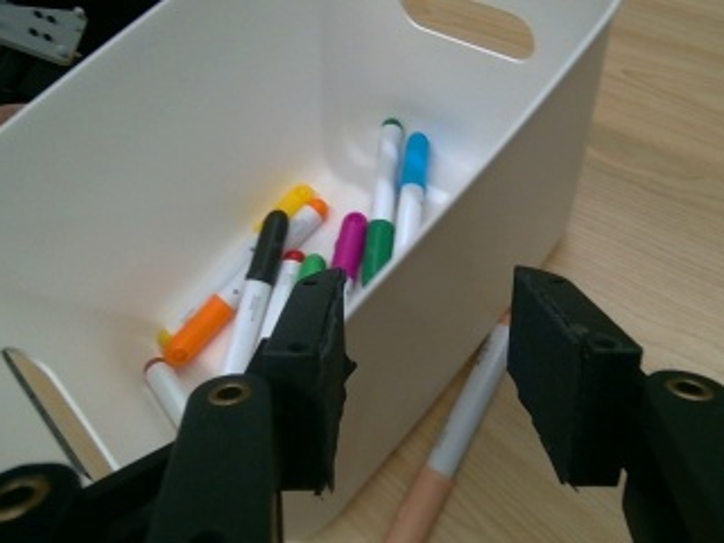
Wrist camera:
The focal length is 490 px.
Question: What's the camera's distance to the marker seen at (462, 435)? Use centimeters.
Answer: 23.0 centimeters

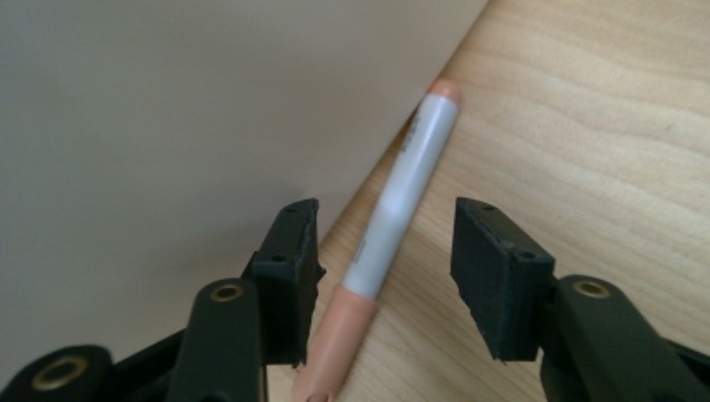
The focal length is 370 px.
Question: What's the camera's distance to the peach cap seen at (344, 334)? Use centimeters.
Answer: 12.9 centimeters

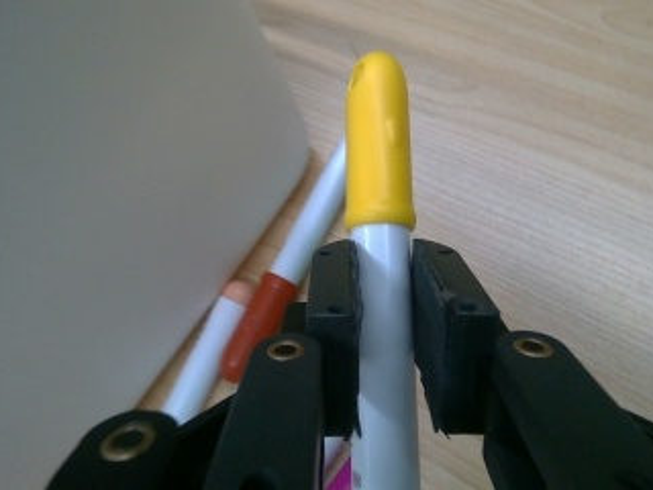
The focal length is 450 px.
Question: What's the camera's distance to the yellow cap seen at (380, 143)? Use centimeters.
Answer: 10.0 centimeters

